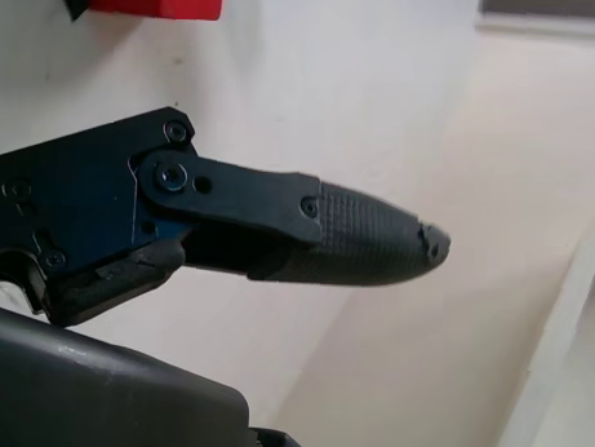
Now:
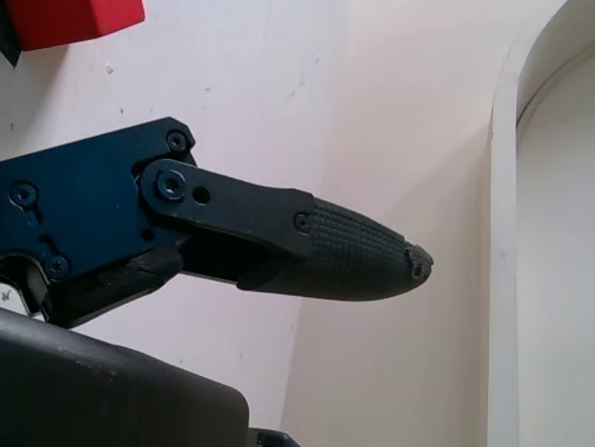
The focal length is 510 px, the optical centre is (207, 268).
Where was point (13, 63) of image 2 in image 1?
[73, 18]
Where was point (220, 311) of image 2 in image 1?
[199, 342]
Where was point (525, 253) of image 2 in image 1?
[548, 425]
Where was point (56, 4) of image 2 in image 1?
out of view
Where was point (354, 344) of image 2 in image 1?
[331, 435]
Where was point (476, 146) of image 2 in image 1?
[542, 296]
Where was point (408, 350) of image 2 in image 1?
out of view
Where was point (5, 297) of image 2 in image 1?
out of view
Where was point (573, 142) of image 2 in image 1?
out of view
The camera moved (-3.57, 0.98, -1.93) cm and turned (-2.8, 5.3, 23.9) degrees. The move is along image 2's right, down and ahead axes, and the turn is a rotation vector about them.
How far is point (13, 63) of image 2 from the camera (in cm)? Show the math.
Match in image 1: (73, 18)
Lens distortion: small
Without the rotation = (73, 18) rotated by (2.8, -5.3, -23.9) degrees = (-83, 68)
Shift in x = -83 - 13 = -96 px
Pixels from centre = -83 - 207 = -290 px
Depth = (focal length · move right - pixels from centre · move ahead) / shift = (510 · (-3.57) - (-290) · (-1.93)) / (-96) = (-1820.7 - 559.7) / (-96) = -2380.4 / (-96) = 24.8 cm
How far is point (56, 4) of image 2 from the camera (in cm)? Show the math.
Match in image 1: out of view, so can't triangulate
Depth ≈ 22.2 cm
